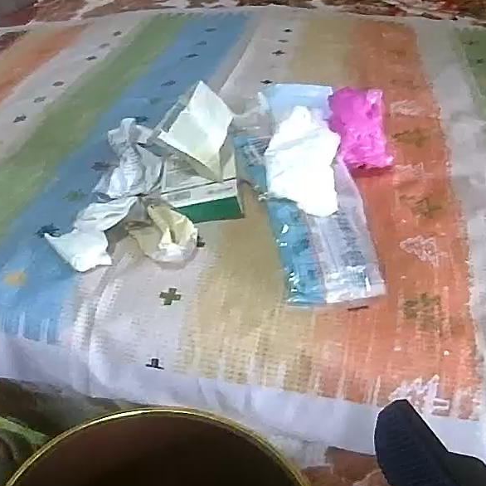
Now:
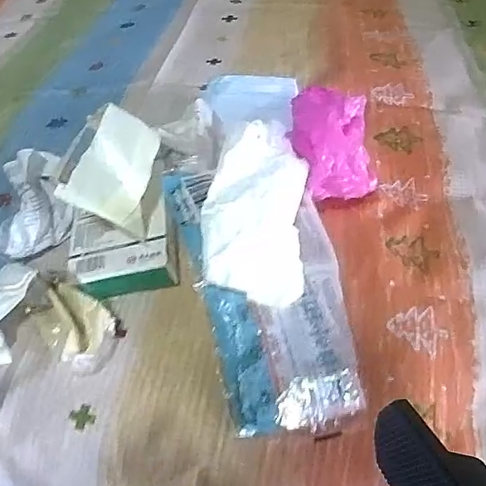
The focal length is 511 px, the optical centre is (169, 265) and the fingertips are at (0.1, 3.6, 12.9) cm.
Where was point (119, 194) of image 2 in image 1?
[204, 144]
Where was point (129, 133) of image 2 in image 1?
[213, 102]
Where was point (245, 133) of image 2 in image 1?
[295, 111]
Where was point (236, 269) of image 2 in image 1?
[290, 187]
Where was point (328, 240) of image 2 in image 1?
[355, 187]
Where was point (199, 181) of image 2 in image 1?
[261, 141]
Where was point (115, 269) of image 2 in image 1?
[198, 198]
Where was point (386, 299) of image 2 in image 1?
[399, 229]
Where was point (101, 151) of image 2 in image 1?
[193, 110]
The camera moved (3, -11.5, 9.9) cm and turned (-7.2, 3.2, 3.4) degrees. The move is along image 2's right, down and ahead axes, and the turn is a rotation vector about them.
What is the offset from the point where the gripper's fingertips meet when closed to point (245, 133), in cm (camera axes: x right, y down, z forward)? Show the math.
Match in image 1: (295, 111)
Lens distortion: too large to triangulate
Depth ~ 33.1 cm
Right of the camera ~ 5.1 cm
Down from the camera ~ -8.8 cm
Offset = (right, down, depth) - fingertips = (5.1, -8.8, 33.1) - (0.1, 3.6, 12.9) = (5.0, -12.4, 20.2) cm
Is that point where the fingertips would close? no
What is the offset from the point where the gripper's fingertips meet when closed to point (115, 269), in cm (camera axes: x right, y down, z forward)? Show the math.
Match in image 1: (198, 198)
Lens distortion: small
Corrected for the turn = (198, 198) rotated by (7.2, -3.2, -3.4) degrees = (164, 131)
Disparity in y = 131 - 269 = -138 px
Pixels from centre = 131 - 265 = -134 px
Depth = (focal length * move down - pixels from centre * move ahead) / disparity = (511 * (-11.5) - (-134) * 9.9) / (-138) = (-5876.5 - (-1326.6)) / (-138) = -4549.9 / (-138) = 33.0 cm
Right of the camera = (x - centre x) * depth / focal length = (115 - 169) * 33.0 / 511 = -3.5 cm
Down from the camera = (y - centre y) * depth / focal length = (269 - 265) * 33.0 / 511 = 0.3 cm
Offset = (right, down, depth) - fingertips = (-3.5, 0.3, 33.0) - (0.1, 3.6, 12.9) = (-3.6, -3.3, 20.1) cm
Is that point where the fingertips would close? no
